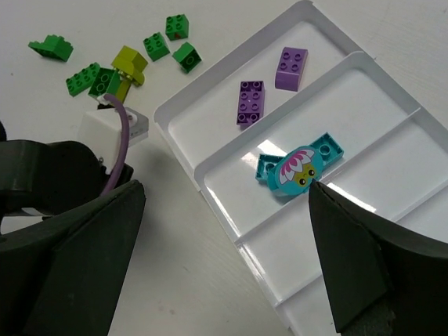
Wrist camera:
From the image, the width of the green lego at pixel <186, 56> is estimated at 3.1 cm.
